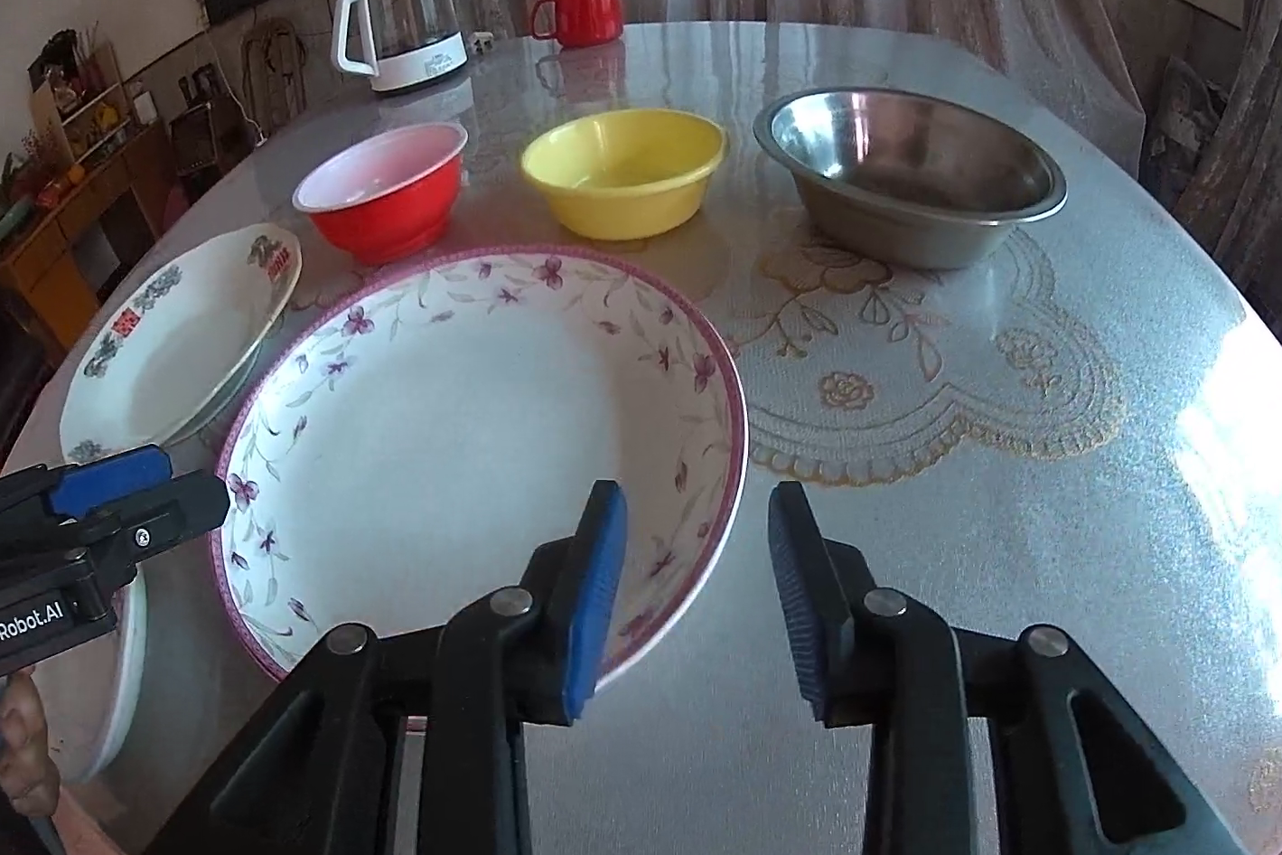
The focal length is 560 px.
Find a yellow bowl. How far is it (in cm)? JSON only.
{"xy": [630, 172], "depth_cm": 32.8}
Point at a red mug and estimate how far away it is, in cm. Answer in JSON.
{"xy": [584, 8], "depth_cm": 57.4}
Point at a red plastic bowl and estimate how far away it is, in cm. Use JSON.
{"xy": [379, 200], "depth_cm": 23.9}
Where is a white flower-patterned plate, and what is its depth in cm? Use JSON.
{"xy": [435, 433], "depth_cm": 18.7}
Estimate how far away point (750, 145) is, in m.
0.367
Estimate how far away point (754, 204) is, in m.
0.308
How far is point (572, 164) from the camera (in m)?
0.311
